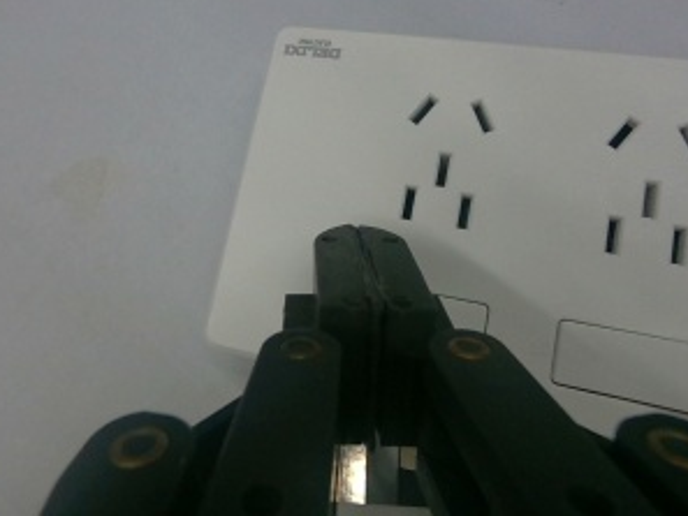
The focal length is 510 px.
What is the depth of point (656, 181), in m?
0.11
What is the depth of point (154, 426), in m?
0.06
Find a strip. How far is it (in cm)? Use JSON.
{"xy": [566, 156], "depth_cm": 11.4}
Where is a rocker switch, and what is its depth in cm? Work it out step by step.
Location: (635, 366)
Edges: (629, 398), (641, 334)
Span in pixels = √((641 - 629)² + (398 - 334)²) = 65 px
Real span ≈ 1.3 cm
Distance from the camera = focal length · real span / span in pixels = 510 · 1.3 / 65 = 10.2 cm
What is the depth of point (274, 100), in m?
0.13
